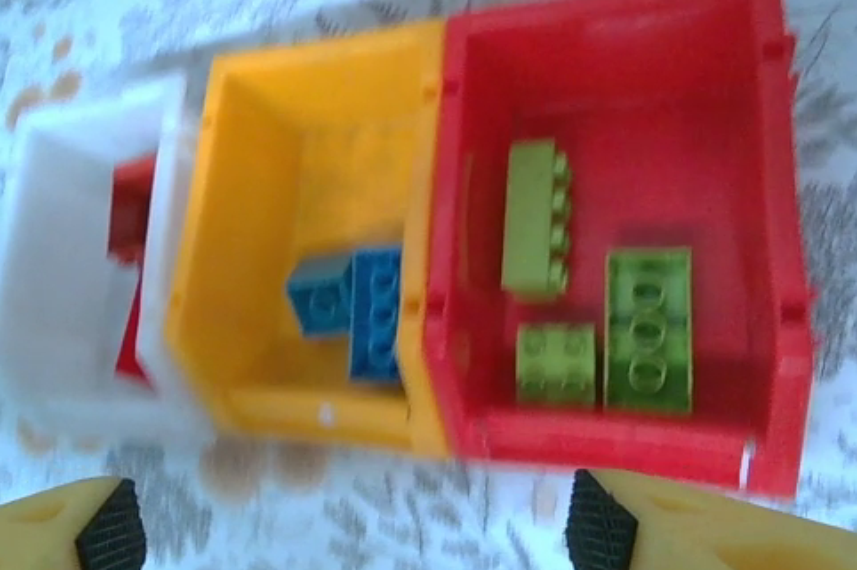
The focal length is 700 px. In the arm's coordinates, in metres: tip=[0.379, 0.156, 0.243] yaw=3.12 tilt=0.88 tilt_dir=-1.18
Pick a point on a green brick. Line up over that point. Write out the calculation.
Green brick: pixel (648, 373)
Spot straight below the gripper: (595, 491)
Gap right in the picture ~ 0.028 m
Gap up in the picture ~ 0.044 m
Picture right, in the arm's axes = (cos(yaw), sin(yaw)) = (cos(3.12), sin(3.12)) = (-1.000, 0.022)
Picture up, in the arm's axes = (-sin(yaw), cos(yaw)) = (-0.022, -1.000)
Move = gap right * picture right + gap up * picture up = 0.028 * (-1.000, 0.022) + 0.044 * (-0.022, -1.000) = (-0.029, -0.043) m
Target = tip + move = (0.379, 0.156) + (-0.029, -0.043) = (0.350, 0.113) m
Length of the move = sqrt((-0.029)**2 + (-0.043)**2) = 0.052 m
Lined up to begin with (within 0.02 m)? 0.052 >= 0.02, so no
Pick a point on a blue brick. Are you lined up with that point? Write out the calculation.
Blue brick: pixel (374, 263)
Spot straight below the gripper: (595, 491)
Gap right in the picture ~ -0.085 m
Gap up in the picture ~ 0.105 m
Picture right, in the arm's axes = (cos(yaw), sin(yaw)) = (cos(3.12), sin(3.12)) = (-1.000, 0.022)
Picture up, in the arm's axes = (-sin(yaw), cos(yaw)) = (-0.022, -1.000)
Move = gap right * picture right + gap up * picture up = -0.085 * (-1.000, 0.022) + 0.105 * (-0.022, -1.000) = (0.083, -0.107) m
Target = tip + move = (0.379, 0.156) + (0.083, -0.107) = (0.462, 0.049) m
Length of the move = sqrt(0.083**2 + (-0.107)**2) = 0.135 m
Lined up (within 0.02 m)? 0.135 >= 0.02, so no
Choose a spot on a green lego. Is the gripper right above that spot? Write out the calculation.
Green lego: pixel (537, 242)
Spot straight below the gripper: (595, 491)
Gap right in the picture ~ -0.005 m
Gap up in the picture ~ 0.099 m
Picture right, in the arm's axes = (cos(yaw), sin(yaw)) = (cos(3.12), sin(3.12)) = (-1.000, 0.022)
Picture up, in the arm's axes = (-sin(yaw), cos(yaw)) = (-0.022, -1.000)
Move = gap right * picture right + gap up * picture up = -0.005 * (-1.000, 0.022) + 0.099 * (-0.022, -1.000) = (0.003, -0.099) m
Target = tip + move = (0.379, 0.156) + (0.003, -0.099) = (0.382, 0.057) m
Length of the move = sqrt(0.003**2 + (-0.099)**2) = 0.099 m
Lined up (within 0.02 m)? 0.099 >= 0.02, so no
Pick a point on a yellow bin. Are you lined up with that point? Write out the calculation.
Yellow bin: pixel (315, 148)
Spot straight below the gripper: (595, 491)
Gap right in the picture ~ -0.126 m
Gap up in the picture ~ 0.184 m
Picture right, in the arm's axes = (cos(yaw), sin(yaw)) = (cos(3.12), sin(3.12)) = (-1.000, 0.022)
Picture up, in the arm's axes = (-sin(yaw), cos(yaw)) = (-0.022, -1.000)
Move = gap right * picture right + gap up * picture up = -0.126 * (-1.000, 0.022) + 0.184 * (-0.022, -1.000) = (0.122, -0.187) m
Target = tip + move = (0.379, 0.156) + (0.122, -0.187) = (0.501, -0.031) m
Length of the move = sqrt(0.122**2 + (-0.187)**2) = 0.223 m
Lined up (within 0.02 m)? 0.223 >= 0.02, so no
